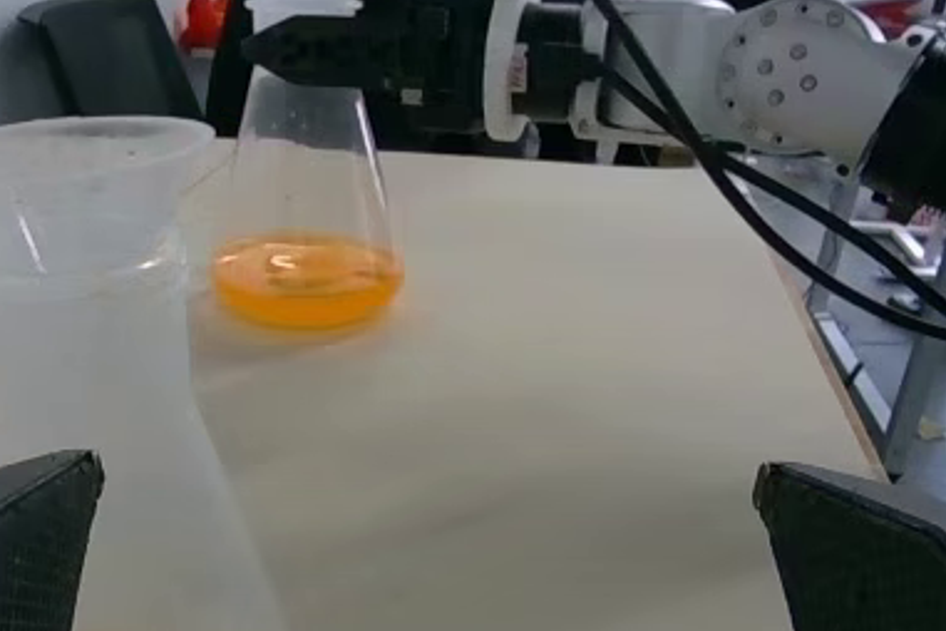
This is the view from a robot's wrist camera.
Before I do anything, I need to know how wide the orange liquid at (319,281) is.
Around 4.3 centimetres.
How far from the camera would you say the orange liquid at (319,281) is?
Around 43.2 centimetres.
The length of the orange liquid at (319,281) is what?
Around 8.7 centimetres.
